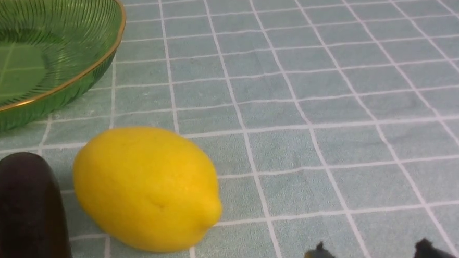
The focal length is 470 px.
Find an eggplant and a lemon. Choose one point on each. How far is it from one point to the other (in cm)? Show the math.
Eggplant: pixel (24, 221), depth ≈ 22.3 cm
Lemon: pixel (144, 174), depth ≈ 23.6 cm
Difference in the image plane ≈ 5.9 cm
Depth difference = 23.6 − 22.3 = 1.3 cm
Straight-line distance = √(difference in the image plane² + depth difference²) = √(5.9² + 1.3²) = 6.0 cm
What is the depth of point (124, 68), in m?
0.420
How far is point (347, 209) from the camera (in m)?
0.290
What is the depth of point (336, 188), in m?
0.303
